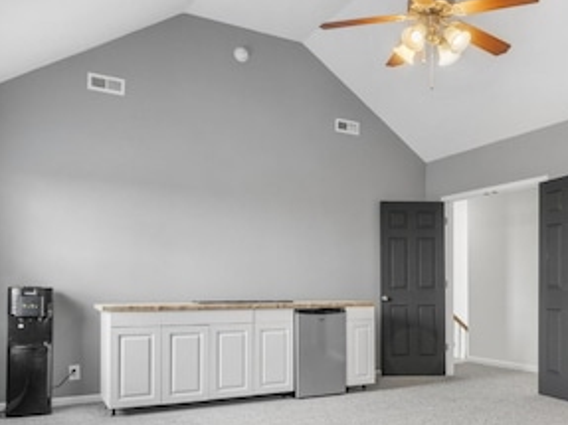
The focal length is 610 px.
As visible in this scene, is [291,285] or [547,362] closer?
[547,362]

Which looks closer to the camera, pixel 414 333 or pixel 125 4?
pixel 125 4

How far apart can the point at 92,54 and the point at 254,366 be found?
3.23 m

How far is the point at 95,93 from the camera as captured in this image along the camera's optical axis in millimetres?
6281

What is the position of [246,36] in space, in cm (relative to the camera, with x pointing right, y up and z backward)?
(-33, 182, -694)

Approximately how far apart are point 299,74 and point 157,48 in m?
1.50

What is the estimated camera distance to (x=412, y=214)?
721 centimetres

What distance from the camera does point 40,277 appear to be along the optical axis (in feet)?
19.3

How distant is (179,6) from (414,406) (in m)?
4.35

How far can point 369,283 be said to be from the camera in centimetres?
711

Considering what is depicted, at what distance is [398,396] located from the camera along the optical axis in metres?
5.76

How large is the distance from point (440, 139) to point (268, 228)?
2.26 m

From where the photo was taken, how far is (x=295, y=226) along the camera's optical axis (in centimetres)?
688

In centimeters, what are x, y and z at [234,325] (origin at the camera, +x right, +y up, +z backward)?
(-42, -105, -572)

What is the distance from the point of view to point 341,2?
607 centimetres

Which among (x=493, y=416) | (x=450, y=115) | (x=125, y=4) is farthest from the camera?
(x=450, y=115)

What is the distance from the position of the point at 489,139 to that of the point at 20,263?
4.72 meters

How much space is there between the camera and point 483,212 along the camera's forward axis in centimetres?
861

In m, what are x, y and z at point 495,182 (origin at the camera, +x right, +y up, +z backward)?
(2.31, 0.33, -6.47)

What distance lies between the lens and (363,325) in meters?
6.23

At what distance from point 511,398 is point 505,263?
10.2 feet

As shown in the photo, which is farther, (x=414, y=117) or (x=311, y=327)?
(x=414, y=117)

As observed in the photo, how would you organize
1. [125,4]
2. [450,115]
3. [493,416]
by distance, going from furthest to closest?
1. [450,115]
2. [125,4]
3. [493,416]
